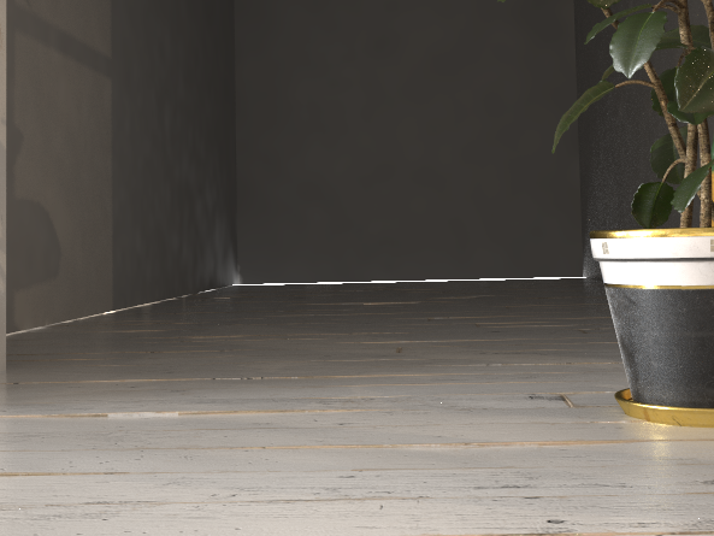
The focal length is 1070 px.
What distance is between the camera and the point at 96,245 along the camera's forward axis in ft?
15.6

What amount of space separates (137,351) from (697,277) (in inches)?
72.5

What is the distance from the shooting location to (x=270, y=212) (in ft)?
27.0

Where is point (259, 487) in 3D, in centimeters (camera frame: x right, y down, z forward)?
(-11, 26, 129)

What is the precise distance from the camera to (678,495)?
46.3 inches

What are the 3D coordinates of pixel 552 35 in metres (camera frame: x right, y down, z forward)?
(1.50, -1.79, 8.04)

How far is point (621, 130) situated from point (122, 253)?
3.00m

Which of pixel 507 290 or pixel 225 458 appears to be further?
pixel 507 290

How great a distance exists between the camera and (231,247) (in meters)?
8.00

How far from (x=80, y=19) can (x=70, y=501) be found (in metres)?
3.63

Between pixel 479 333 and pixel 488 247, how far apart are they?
4.85 m

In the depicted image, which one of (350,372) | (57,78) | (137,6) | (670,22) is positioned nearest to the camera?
(350,372)

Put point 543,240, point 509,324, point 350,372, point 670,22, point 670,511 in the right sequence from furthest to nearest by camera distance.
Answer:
point 543,240, point 670,22, point 509,324, point 350,372, point 670,511

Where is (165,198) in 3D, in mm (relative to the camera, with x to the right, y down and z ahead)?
(-1071, -394, 5994)

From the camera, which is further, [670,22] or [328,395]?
[670,22]

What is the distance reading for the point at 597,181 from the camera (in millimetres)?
7193

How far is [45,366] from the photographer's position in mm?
2678

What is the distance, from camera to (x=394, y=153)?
8.15 meters

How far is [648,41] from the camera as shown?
1.57m

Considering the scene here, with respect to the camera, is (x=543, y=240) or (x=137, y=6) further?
(x=543, y=240)

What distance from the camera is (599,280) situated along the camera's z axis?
731 cm

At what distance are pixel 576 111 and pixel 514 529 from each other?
915mm

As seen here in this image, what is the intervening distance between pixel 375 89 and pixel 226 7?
1.28 m
